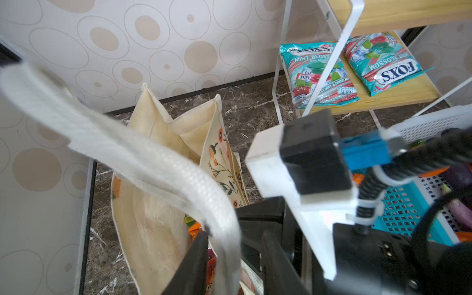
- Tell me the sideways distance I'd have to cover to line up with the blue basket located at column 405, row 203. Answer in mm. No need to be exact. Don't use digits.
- Three hundred sixty-six millimetres right.
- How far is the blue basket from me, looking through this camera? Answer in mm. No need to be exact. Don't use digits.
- Three hundred forty-six millimetres.
